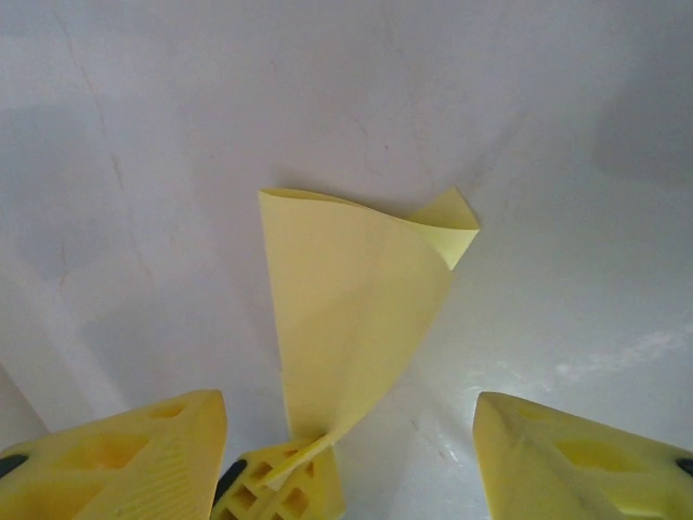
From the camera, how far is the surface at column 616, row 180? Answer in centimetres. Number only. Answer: 10.1
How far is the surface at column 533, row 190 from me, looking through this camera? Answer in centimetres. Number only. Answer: 11.2
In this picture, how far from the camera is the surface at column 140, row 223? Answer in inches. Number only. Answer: 9.2
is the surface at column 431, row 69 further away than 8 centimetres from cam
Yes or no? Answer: yes
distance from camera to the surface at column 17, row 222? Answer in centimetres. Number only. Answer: 34.6
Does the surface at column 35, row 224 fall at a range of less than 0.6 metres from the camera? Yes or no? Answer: yes
